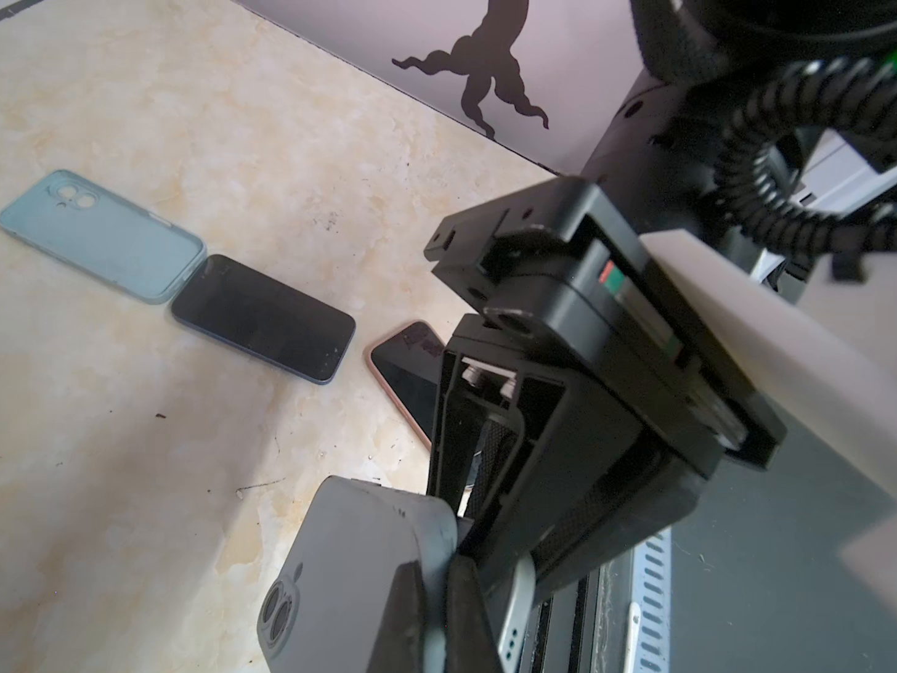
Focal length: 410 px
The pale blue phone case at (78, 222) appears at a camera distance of 36.7 centimeters.
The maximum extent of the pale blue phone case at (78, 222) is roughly 15.8 centimeters.
